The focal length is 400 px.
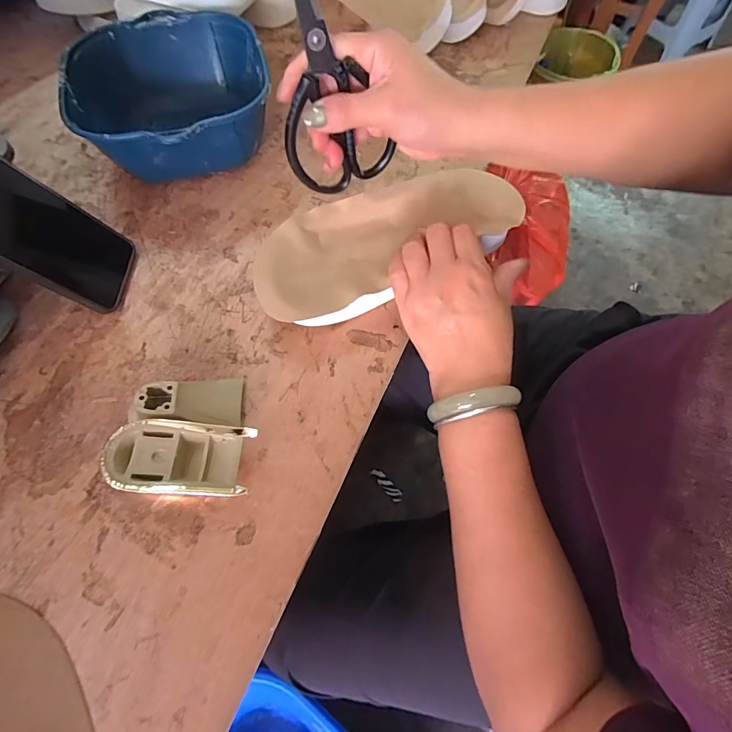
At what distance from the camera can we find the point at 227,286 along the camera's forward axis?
0.37 m

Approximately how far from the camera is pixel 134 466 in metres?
0.27

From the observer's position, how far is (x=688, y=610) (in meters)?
0.15

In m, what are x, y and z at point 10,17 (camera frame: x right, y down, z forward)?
(-0.483, -0.474, 0.550)

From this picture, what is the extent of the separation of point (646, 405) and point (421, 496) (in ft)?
2.51

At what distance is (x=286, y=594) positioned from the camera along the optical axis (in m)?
0.27

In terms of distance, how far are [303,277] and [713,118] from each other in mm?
307

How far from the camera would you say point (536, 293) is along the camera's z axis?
1046 millimetres

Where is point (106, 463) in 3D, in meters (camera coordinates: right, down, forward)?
(-0.171, 0.065, 0.266)

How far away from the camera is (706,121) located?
275 millimetres

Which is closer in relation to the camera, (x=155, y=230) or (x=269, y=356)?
(x=269, y=356)

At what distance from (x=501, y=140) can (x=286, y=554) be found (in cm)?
33.3

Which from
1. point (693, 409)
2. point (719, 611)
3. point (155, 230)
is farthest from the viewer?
point (155, 230)

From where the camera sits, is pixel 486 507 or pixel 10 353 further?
pixel 10 353

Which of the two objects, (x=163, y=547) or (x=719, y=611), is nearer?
(x=719, y=611)

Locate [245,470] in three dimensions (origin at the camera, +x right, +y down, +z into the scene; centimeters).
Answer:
(-8.9, 7.7, 29.7)

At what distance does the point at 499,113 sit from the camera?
28.7cm

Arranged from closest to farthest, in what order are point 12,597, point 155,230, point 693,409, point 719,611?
point 719,611, point 693,409, point 12,597, point 155,230

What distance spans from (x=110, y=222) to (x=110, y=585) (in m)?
0.33

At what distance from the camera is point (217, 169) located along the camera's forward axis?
1.352 ft

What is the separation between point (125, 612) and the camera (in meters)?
0.26

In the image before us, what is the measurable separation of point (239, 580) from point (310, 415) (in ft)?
0.40

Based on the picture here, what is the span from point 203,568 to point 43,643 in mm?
102
